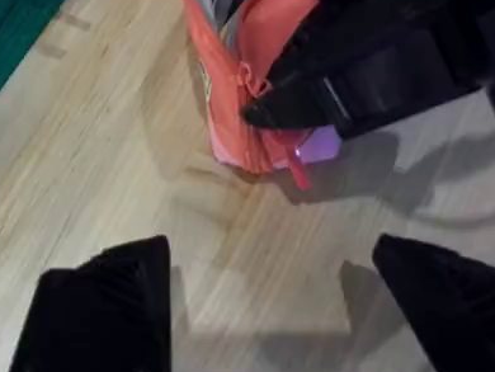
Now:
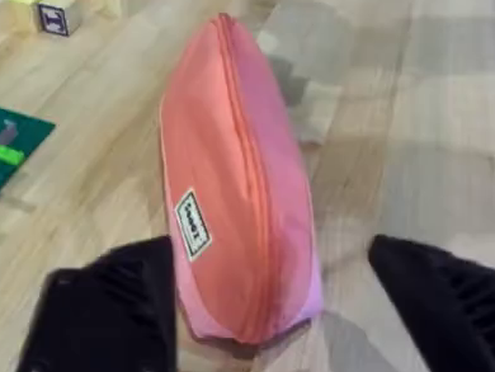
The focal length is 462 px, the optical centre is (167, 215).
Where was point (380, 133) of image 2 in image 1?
out of view
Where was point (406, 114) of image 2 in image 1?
out of view
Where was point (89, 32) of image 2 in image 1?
out of view
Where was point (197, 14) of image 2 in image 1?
out of view
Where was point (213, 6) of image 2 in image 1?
out of view
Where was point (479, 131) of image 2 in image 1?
out of view
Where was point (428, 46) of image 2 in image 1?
out of view
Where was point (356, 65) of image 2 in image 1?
out of view
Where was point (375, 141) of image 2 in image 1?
out of view
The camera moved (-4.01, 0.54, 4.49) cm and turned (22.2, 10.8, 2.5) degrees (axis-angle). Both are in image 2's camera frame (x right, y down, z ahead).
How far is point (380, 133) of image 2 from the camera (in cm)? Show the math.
Same point in image 1: out of view, so can't triangulate
Depth ~ 36.8 cm
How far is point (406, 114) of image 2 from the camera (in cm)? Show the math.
Same point in image 1: out of view, so can't triangulate
Depth ~ 38.3 cm
